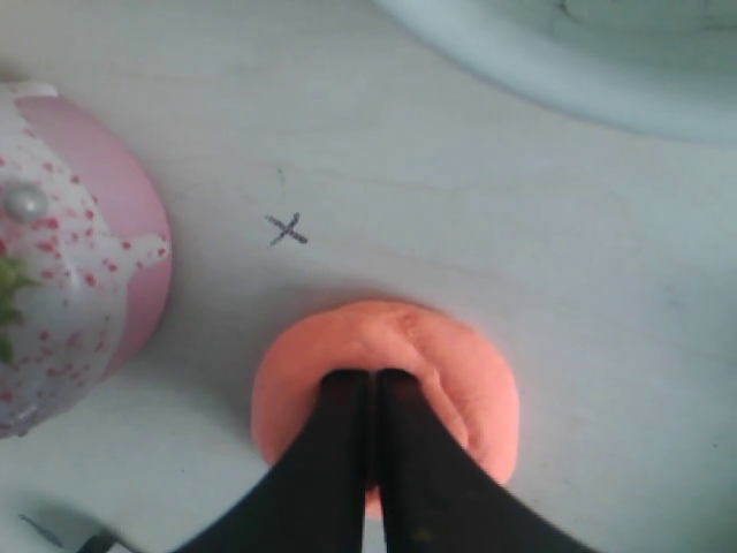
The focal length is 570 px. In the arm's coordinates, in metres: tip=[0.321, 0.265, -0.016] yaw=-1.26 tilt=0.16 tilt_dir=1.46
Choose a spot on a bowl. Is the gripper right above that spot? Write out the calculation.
Bowl: at (646, 66)
Spot straight below the gripper: (377, 398)
Gap right in the picture ≈ 0.034 m
Gap up in the picture ≈ 0.070 m
Picture right, in the arm's axes = (cos(yaw), sin(yaw)) = (cos(-1.26), sin(-1.26)) = (0.306, -0.952)
Picture up, in the arm's axes = (-sin(yaw), cos(yaw)) = (0.952, 0.306)
Move = gap right * picture right + gap up * picture up = 0.034 * (0.306, -0.952) + 0.070 * (0.952, 0.306) = (0.077, -0.011) m
Goal = tip + move = (0.321, 0.265) + (0.077, -0.011) = (0.398, 0.254) m
Length of the move = sqrt(0.077^2 + (-0.011)^2) = 0.078 m
Lined up (within 0.02 m)? 0.078 >= 0.02, so no
